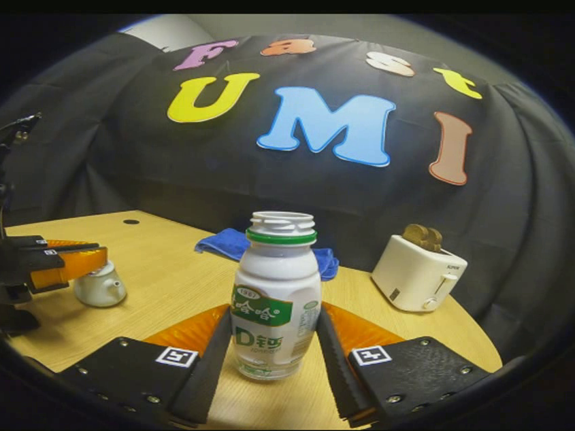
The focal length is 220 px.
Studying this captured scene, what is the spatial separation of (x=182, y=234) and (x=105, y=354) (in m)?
0.578

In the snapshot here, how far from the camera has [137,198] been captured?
2.471 ft

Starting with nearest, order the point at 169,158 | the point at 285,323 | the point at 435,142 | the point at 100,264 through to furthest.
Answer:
the point at 285,323
the point at 100,264
the point at 435,142
the point at 169,158

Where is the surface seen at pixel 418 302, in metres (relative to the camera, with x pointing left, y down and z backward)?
(-0.240, 0.165, -0.322)

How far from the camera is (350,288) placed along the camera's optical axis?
1.417ft

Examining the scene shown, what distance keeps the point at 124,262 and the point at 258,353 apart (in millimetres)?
346

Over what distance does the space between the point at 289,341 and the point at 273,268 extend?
5.7cm

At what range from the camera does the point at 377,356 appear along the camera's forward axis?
0.068 m

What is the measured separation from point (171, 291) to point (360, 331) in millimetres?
286

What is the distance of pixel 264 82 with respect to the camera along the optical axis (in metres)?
0.613

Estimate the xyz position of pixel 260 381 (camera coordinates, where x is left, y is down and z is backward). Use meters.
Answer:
(0.022, 0.177, -0.155)

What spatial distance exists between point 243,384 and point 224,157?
25.81 inches

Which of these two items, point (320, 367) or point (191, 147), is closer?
point (320, 367)

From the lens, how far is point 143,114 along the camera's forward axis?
2.309ft

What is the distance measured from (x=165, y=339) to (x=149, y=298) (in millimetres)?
217

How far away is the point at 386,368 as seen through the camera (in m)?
0.059

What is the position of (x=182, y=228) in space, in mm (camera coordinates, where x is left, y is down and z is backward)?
(328, 39, -647)

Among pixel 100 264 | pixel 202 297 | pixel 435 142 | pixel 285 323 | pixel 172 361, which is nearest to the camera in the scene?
pixel 172 361

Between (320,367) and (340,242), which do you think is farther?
(340,242)

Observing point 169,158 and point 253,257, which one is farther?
point 169,158

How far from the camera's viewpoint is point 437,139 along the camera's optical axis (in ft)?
1.663

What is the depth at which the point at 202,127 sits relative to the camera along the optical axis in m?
0.668

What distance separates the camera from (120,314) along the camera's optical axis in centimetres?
18.2
